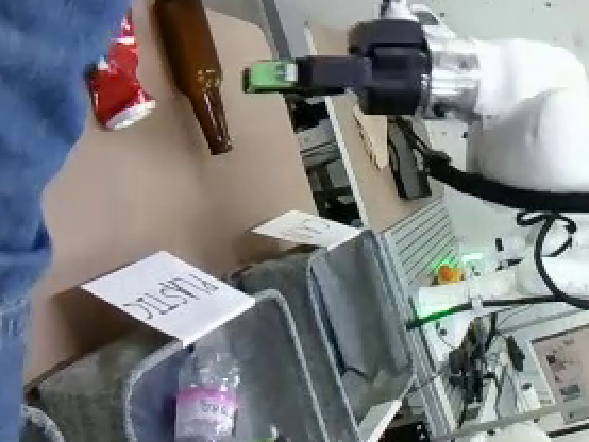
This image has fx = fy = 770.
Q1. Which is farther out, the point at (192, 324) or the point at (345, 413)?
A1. The point at (345, 413).

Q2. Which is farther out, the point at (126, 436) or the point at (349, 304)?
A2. The point at (349, 304).

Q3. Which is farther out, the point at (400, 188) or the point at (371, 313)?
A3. The point at (400, 188).

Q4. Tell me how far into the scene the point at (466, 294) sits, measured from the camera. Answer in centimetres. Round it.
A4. About 217 cm.

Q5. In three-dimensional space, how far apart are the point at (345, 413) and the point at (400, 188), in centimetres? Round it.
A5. About 157 cm.

